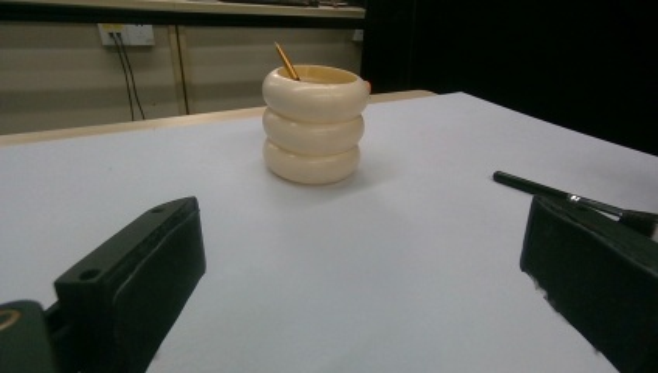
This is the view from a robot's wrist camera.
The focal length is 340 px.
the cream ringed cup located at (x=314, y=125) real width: 9.7 cm
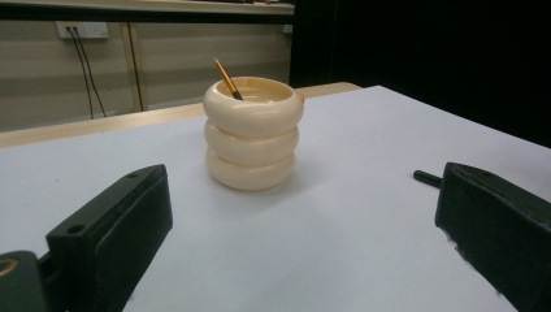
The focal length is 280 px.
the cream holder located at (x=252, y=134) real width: 9.6 cm
